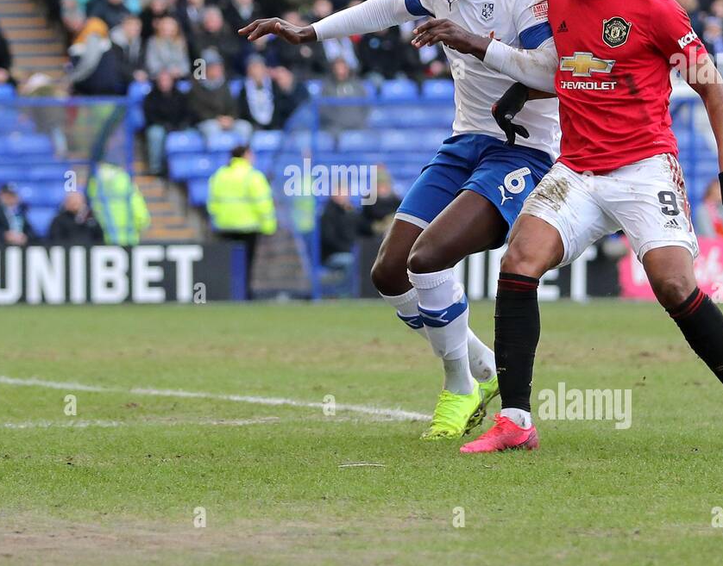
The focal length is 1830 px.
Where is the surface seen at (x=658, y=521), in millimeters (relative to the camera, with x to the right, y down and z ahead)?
(1005, 808, 6255)

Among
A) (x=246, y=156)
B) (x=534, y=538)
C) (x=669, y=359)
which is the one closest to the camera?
(x=534, y=538)

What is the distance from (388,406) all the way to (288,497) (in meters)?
3.21

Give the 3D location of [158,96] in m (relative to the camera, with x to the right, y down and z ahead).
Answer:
(-2.21, -2.02, 19.85)

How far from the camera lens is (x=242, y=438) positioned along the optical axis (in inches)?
340

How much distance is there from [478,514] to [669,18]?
248 centimetres

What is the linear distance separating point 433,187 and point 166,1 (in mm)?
12989

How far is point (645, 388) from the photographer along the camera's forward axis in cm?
1096

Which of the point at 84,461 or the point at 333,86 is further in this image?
the point at 333,86

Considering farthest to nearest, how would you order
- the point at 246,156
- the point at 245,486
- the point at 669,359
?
the point at 246,156 > the point at 669,359 > the point at 245,486

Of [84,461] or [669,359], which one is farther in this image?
[669,359]

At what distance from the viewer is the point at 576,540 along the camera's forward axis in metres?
5.92

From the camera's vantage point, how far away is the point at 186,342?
14.6 m

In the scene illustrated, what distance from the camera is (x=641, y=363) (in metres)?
12.7

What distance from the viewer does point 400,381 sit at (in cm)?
1150

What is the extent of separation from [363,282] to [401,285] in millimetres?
11045

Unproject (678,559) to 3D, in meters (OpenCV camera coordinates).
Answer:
(0.96, 0.84, 5.59)

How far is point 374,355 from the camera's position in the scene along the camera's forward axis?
1338 centimetres

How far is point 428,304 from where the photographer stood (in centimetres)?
846

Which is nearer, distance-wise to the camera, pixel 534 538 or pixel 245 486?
pixel 534 538

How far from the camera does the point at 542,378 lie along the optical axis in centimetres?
1153

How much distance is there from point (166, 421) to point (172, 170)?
1066 centimetres

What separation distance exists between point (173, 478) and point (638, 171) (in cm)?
236
